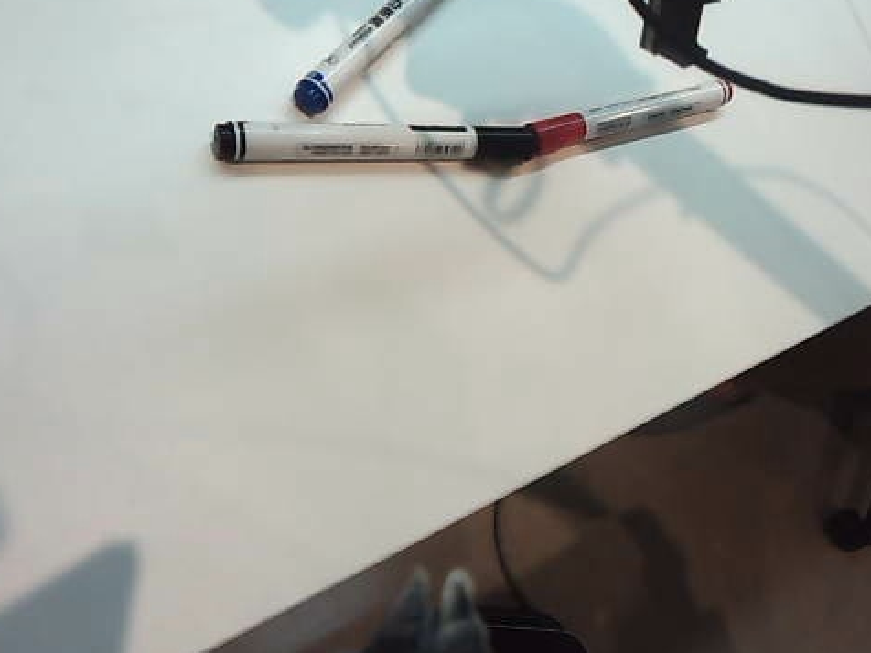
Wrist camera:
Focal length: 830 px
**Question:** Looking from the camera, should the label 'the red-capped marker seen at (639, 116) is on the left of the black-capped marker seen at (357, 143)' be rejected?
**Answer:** Yes.

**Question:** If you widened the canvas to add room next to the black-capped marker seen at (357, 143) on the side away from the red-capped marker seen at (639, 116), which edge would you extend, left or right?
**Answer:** Left.

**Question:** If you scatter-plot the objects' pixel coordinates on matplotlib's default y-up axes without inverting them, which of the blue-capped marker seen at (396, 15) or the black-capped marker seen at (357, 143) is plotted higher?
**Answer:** The black-capped marker.

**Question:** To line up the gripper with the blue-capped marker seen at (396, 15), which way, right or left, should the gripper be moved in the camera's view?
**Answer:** Left.

